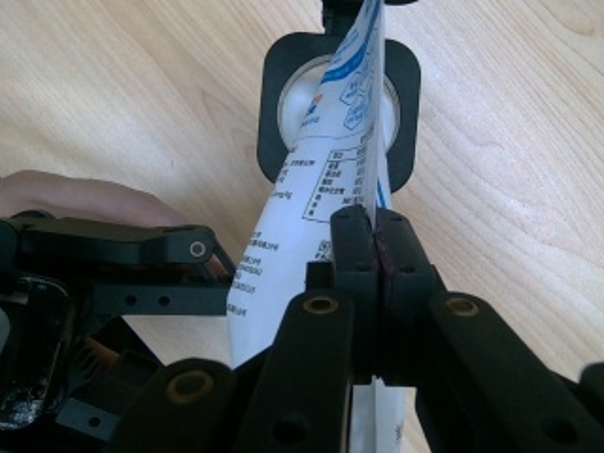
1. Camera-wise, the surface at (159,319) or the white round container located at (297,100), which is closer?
Pretty sure it's the white round container located at (297,100).
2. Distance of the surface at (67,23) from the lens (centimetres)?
About 28.1 centimetres from the camera.
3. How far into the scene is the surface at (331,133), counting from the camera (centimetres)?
Roughly 14.9 centimetres from the viewpoint.
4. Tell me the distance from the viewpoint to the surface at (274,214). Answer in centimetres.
The surface at (274,214) sits about 13.9 centimetres away.
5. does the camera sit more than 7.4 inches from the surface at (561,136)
yes
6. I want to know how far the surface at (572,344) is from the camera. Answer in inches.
10.4 inches.
